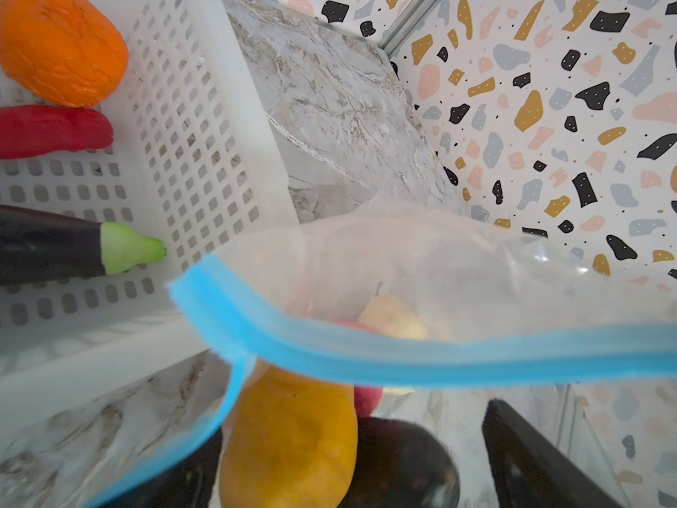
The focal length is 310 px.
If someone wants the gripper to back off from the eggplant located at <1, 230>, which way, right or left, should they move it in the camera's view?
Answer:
Right.
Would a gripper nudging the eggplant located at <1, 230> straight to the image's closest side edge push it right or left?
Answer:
Left.
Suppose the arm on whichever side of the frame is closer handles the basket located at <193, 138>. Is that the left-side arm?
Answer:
Yes.
